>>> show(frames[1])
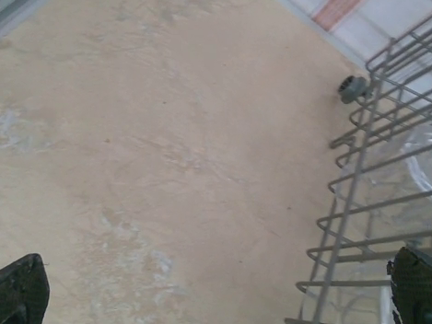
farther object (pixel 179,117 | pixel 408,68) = pixel 408,68
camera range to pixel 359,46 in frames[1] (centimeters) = 49.9
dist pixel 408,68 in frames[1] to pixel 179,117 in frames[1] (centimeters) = 34.7
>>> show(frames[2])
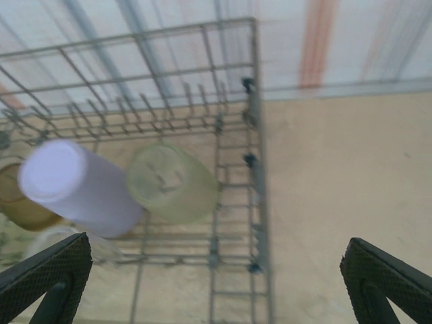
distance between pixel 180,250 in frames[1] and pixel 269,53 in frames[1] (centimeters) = 24.8
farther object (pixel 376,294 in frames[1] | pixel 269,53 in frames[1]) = pixel 269,53 in frames[1]
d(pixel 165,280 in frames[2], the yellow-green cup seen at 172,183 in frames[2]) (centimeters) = 17.2
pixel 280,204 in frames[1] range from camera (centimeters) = 35.5
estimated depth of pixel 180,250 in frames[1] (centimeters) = 30.0
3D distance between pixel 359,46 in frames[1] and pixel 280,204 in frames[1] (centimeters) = 28.5
